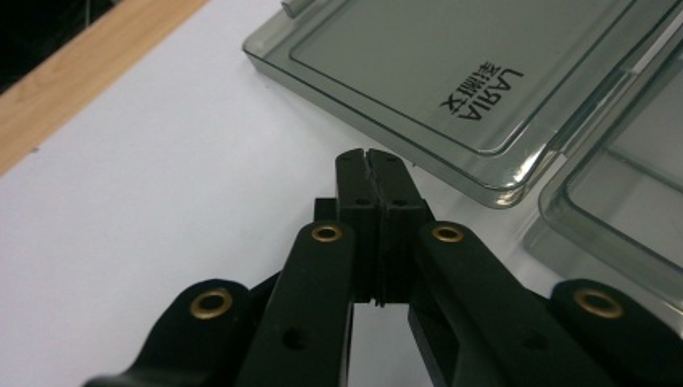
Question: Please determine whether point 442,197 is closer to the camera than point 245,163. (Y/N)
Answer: Y

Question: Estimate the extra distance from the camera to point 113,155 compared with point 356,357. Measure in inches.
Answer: by 2.2 inches

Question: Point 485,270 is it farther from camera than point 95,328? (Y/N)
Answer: N

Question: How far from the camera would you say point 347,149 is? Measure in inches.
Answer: About 5.5 inches from the camera.

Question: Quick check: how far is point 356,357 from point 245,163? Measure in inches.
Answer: It comes to 3.4 inches.

